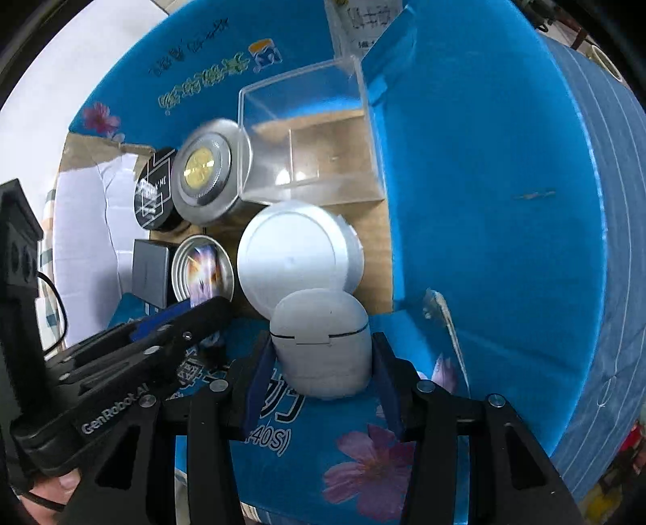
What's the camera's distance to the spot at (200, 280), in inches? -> 5.7 inches
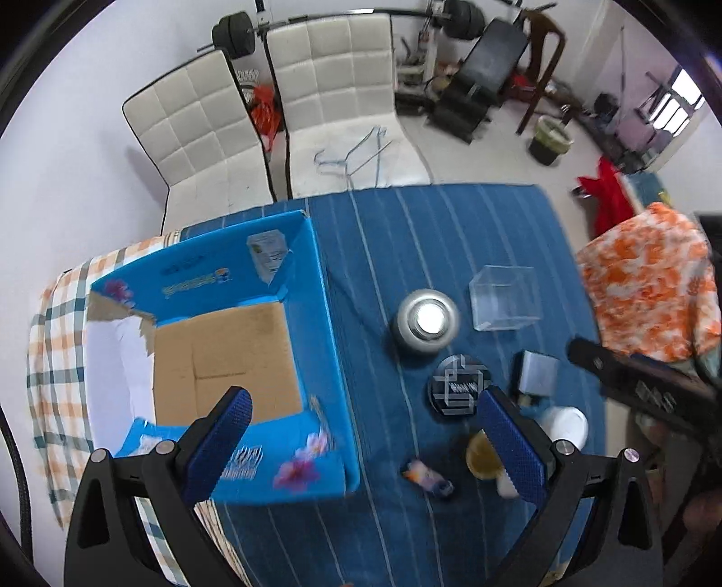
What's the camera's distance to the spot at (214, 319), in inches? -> 13.1 inches
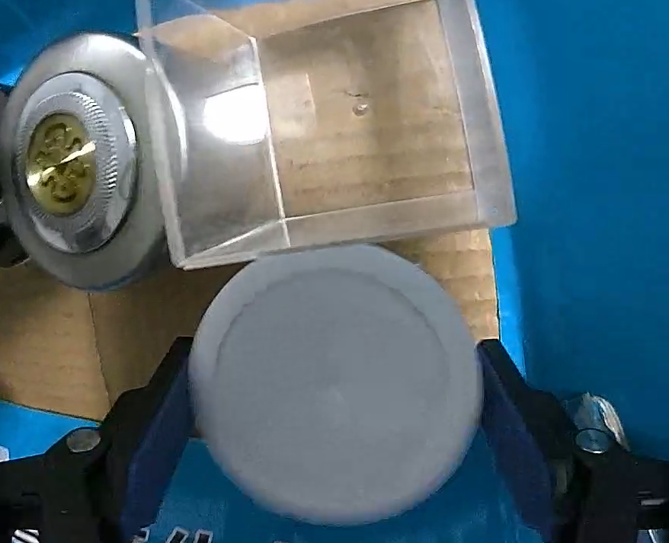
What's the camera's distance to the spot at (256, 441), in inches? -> 3.9 inches
